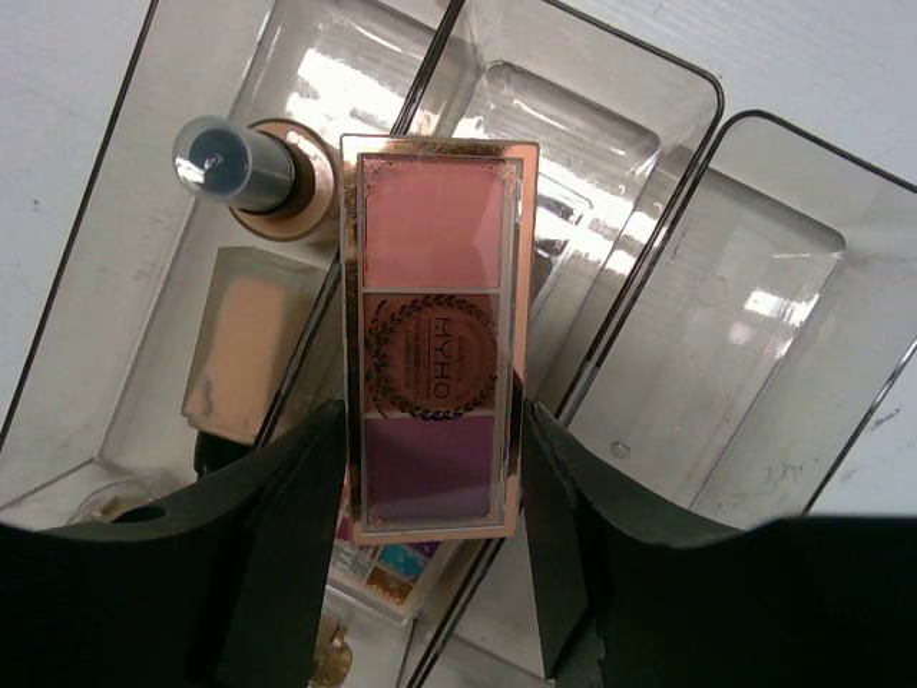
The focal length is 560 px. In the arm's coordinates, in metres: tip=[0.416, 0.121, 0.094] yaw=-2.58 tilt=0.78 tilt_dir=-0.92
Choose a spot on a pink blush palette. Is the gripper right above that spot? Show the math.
Pink blush palette: at (437, 218)
Spot straight below the gripper: (435, 414)
Offset right in the picture ≈ 0.002 m
Offset up in the picture ≈ 0.050 m
Picture right, in the arm's axes = (cos(yaw), sin(yaw)) = (cos(-2.58), sin(-2.58)) = (-0.846, -0.533)
Picture up, in the arm's axes = (-sin(yaw), cos(yaw)) = (0.533, -0.846)
Move = offset right × picture right + offset up × picture up = 0.002 × (-0.846, -0.533) + 0.050 × (0.533, -0.846) = (0.025, -0.043) m
New position = tip + move = (0.416, 0.121) + (0.025, -0.043) = (0.441, 0.078) m
Distance to move = √(0.025² + (-0.043)²) = 0.050 m
Lined up (within 0.02 m)? 0.050 ≥ 0.02, so no
